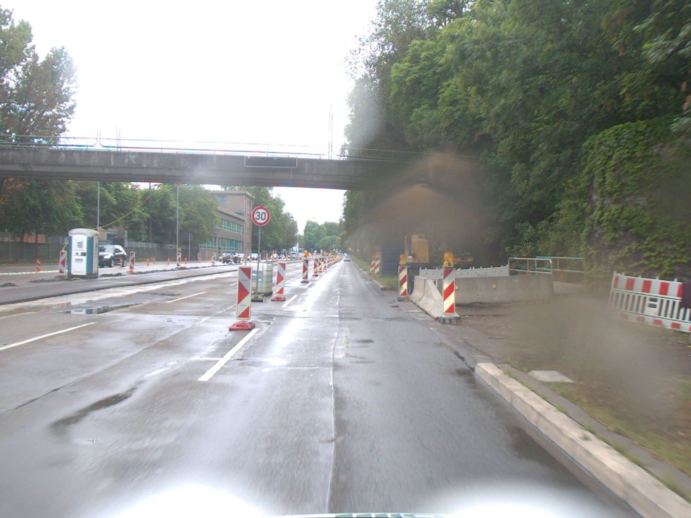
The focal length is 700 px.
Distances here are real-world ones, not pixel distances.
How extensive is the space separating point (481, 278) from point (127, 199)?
63.0 m

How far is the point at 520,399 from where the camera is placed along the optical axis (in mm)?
7313

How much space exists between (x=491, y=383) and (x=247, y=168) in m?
26.0

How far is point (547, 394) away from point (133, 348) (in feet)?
21.9

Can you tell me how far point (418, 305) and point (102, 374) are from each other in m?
13.3

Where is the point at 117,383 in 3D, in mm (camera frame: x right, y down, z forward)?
(-2677, 1389, 8240)

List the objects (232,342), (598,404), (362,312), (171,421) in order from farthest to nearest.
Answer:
(362,312) → (232,342) → (598,404) → (171,421)

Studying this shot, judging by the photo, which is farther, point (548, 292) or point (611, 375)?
point (548, 292)

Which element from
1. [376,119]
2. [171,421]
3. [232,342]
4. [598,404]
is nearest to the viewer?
[171,421]

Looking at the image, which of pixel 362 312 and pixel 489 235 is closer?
pixel 362 312

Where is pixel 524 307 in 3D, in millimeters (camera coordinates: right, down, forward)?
(5010, 1306, 19435)

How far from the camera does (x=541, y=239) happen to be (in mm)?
28327

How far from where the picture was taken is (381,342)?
1236 cm

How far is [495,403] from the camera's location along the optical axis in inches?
290

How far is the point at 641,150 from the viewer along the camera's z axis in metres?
14.6

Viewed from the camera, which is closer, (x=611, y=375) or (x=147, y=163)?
(x=611, y=375)

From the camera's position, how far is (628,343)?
12.6 meters

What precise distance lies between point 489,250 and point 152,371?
1150 inches

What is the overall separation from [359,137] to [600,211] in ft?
105

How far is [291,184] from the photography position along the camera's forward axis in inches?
1392

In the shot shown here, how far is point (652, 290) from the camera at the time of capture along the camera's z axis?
14323 millimetres

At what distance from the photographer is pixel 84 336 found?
12.3m

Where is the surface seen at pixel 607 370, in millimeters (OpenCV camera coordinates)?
(3476, 1403, 9204)
